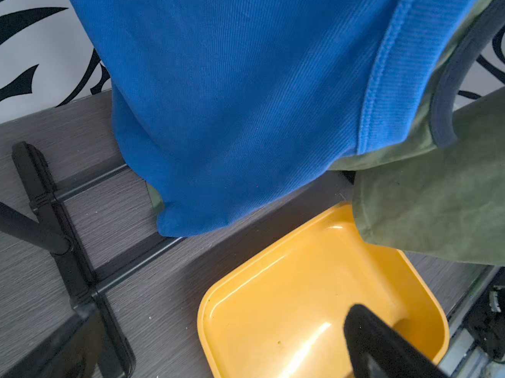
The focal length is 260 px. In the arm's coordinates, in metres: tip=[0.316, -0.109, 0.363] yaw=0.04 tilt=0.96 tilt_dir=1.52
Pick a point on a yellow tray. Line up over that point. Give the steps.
Yellow tray: pixel (274, 310)
Spot straight below the gripper: (188, 321)
Error right in the image ≈ 0.140 m
Error up in the image ≈ 0.014 m
Image right, in the arm's axes = (cos(yaw), sin(yaw)) = (cos(0.04), sin(0.04)) = (0.999, 0.040)
Image up, in the arm's axes = (-sin(yaw), cos(yaw)) = (-0.040, 0.999)
Move = error right × image right + error up × image up = 0.140 × (0.999, 0.040) + 0.014 × (-0.040, 0.999) = (0.139, 0.020) m
New position = tip + move = (0.316, -0.109) + (0.139, 0.020) = (0.455, -0.089) m
Length of the move = √(0.139² + 0.020²) = 0.140 m
Lined up before the move (within 0.02 m)? 0.140 ≥ 0.02, so no
